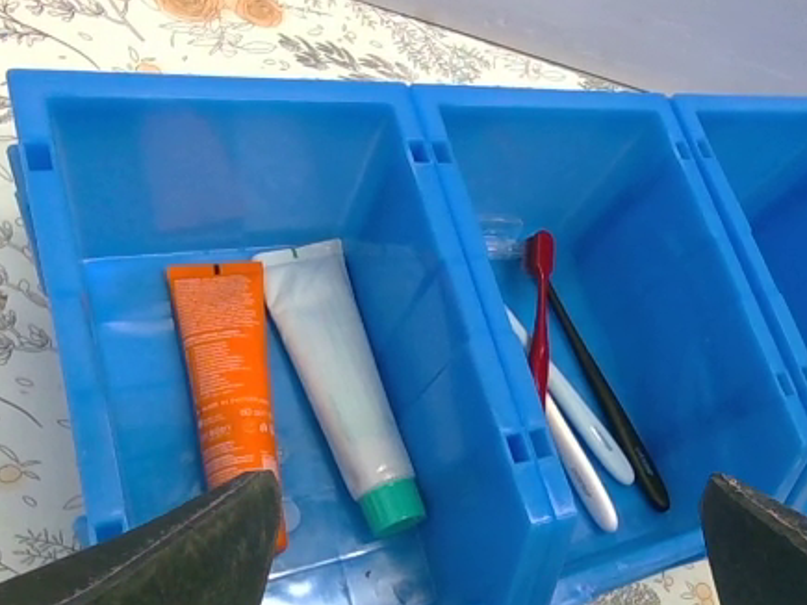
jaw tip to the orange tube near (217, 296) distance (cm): 25.2
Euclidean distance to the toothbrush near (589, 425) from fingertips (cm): 27.2
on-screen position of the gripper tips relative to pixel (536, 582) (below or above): above
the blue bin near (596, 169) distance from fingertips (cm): 30.4
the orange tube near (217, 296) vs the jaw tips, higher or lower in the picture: higher
